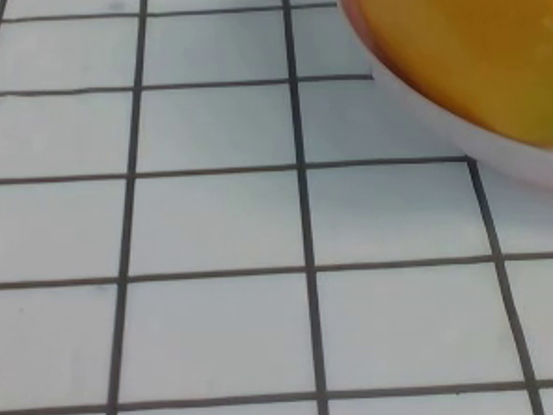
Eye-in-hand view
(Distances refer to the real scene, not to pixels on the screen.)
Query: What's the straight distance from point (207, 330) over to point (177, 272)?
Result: Around 2.1cm.
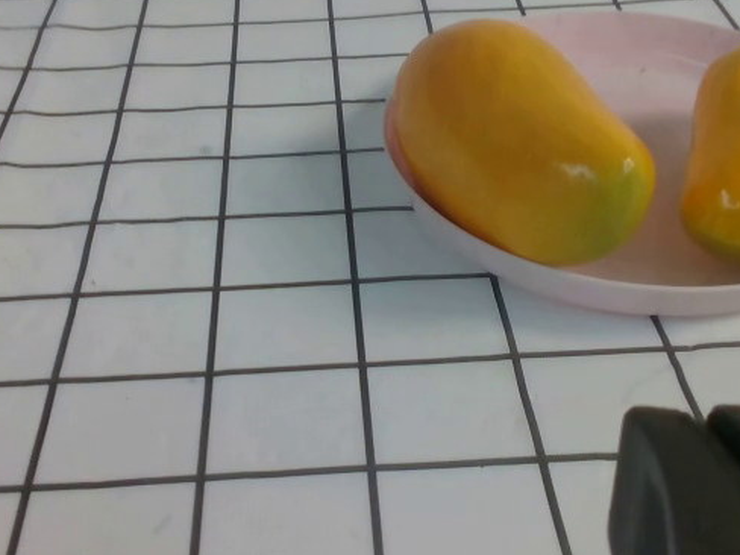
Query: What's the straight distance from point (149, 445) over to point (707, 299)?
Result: Around 17.5cm.
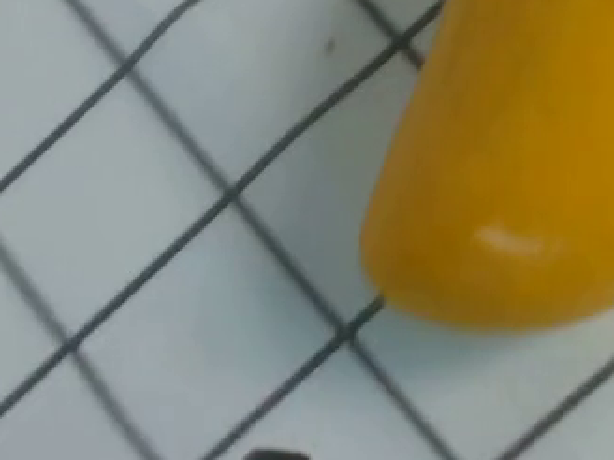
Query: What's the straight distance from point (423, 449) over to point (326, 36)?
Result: Around 9.3cm.
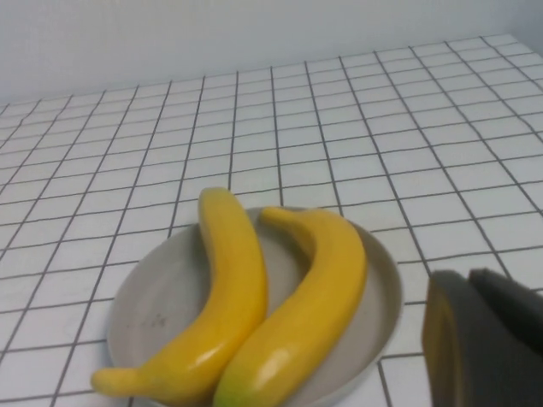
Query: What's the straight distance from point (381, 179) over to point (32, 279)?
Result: Around 30.7cm.
